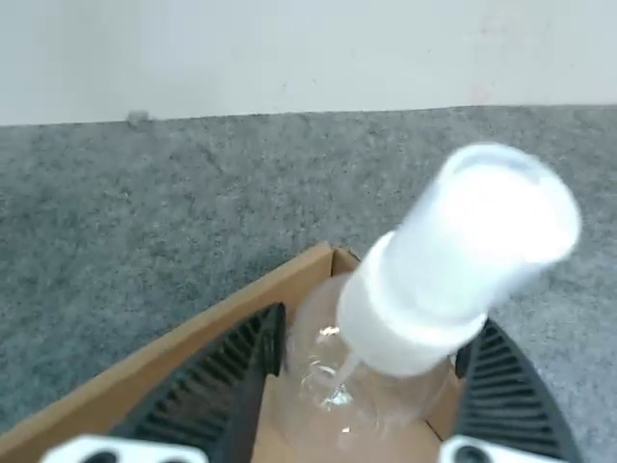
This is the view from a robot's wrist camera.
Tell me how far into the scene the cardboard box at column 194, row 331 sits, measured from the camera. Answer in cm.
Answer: approx. 15.0cm
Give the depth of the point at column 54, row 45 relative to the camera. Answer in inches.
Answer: approx. 8.5in
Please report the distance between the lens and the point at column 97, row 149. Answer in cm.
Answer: approx. 24.5cm
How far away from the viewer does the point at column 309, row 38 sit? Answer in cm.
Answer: approx. 23.2cm
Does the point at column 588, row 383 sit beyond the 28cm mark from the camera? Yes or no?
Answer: no
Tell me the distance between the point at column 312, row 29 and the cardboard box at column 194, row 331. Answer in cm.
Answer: approx. 16.5cm
